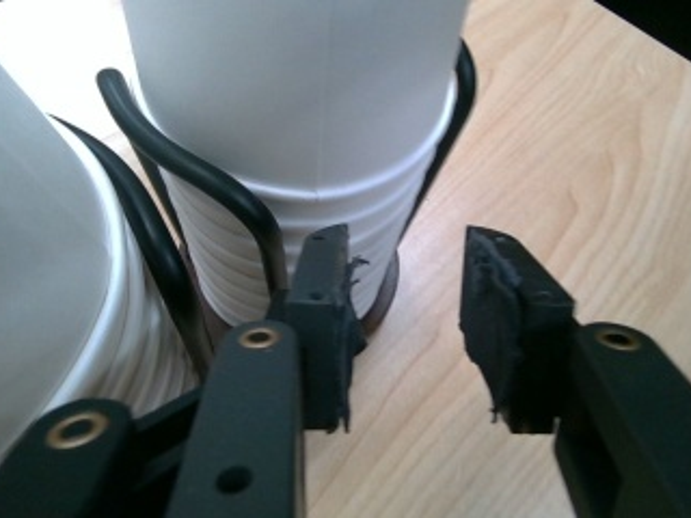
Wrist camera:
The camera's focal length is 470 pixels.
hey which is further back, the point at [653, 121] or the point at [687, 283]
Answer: point at [653, 121]
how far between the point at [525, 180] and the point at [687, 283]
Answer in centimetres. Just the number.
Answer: 11.1
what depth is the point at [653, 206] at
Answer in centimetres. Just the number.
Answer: 29.0
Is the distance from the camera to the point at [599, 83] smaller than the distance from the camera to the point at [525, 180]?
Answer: No
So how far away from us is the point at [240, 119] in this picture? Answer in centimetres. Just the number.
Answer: 9.8
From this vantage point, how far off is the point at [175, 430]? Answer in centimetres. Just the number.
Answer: 7.0
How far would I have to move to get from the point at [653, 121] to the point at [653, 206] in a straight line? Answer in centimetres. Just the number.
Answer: 8.0
